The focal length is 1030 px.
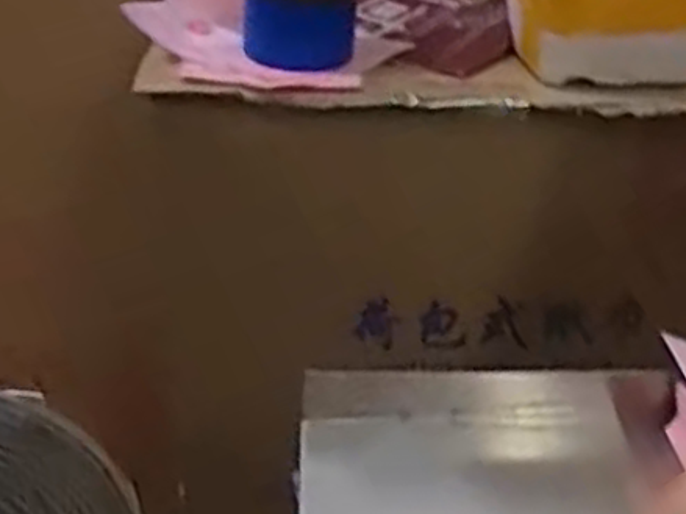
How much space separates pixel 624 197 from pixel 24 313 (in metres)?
0.764

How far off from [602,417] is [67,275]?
81.7 cm

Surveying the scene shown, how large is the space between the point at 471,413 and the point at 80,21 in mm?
674

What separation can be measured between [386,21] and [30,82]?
460 mm

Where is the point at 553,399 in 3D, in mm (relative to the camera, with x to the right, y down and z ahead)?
(111, 75, 542)

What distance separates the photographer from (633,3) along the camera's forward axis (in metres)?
0.666

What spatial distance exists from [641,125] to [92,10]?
58.3cm

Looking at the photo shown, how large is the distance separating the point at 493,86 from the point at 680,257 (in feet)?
0.676

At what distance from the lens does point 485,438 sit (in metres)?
0.557

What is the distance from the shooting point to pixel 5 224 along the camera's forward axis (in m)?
1.181

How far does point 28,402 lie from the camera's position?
3.291ft

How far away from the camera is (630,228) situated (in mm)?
754

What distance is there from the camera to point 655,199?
738 millimetres

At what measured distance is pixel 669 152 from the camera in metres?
0.707

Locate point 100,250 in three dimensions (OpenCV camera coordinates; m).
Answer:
(-0.272, -0.010, 1.218)

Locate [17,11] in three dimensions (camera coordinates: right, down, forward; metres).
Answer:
(-0.316, -0.242, 1.034)

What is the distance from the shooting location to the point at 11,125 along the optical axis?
1.123 metres

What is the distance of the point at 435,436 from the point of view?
22.09 inches
